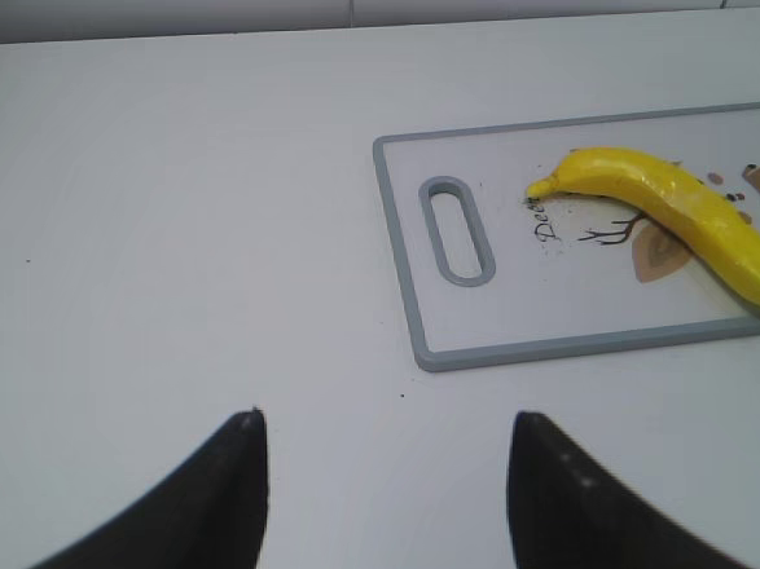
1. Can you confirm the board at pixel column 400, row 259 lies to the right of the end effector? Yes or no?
yes
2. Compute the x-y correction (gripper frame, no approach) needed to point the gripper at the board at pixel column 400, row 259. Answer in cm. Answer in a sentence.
The alignment correction needed for the board at pixel column 400, row 259 in the gripper's own frame is 1.2 cm right and 6.1 cm down.
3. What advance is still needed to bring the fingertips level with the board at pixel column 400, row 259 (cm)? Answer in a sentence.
The approach-axis offset between the TCP and the board at pixel column 400, row 259 is 32.1 cm.
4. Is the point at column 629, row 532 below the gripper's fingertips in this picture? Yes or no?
Yes.
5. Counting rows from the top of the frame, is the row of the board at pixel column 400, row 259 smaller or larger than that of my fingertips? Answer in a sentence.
The row number is smaller for the board at pixel column 400, row 259.
